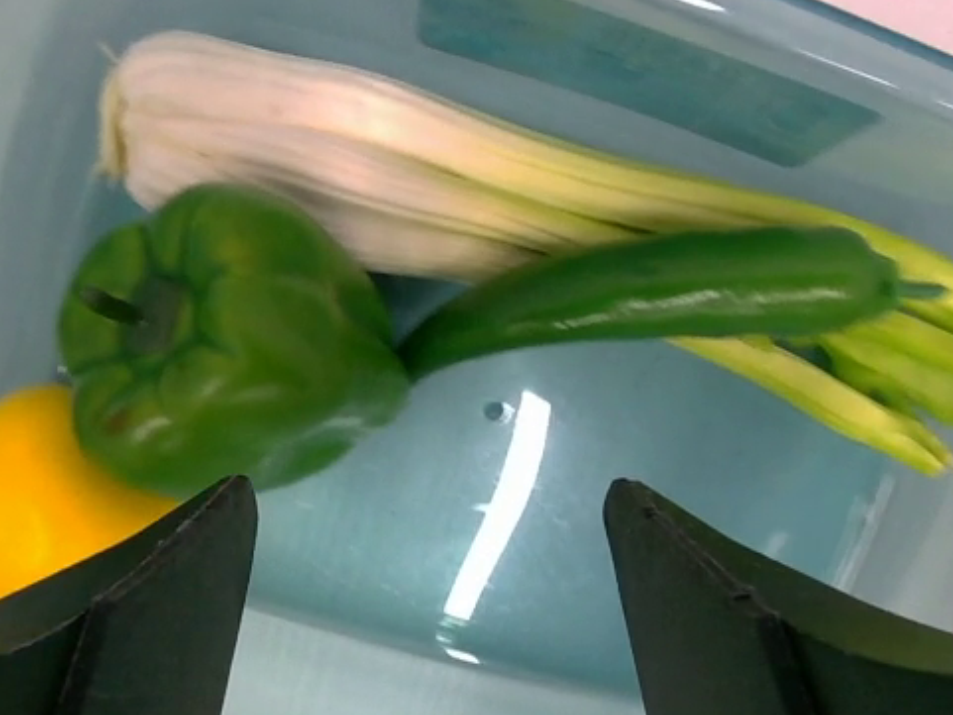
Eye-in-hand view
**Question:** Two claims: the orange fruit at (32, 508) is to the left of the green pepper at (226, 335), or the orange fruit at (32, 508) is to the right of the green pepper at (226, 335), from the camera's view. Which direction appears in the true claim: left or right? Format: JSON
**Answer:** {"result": "left"}

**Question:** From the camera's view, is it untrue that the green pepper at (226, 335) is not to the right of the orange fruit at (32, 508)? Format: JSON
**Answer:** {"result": "yes"}

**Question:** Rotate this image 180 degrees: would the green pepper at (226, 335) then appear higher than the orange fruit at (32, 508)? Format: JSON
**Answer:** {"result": "no"}

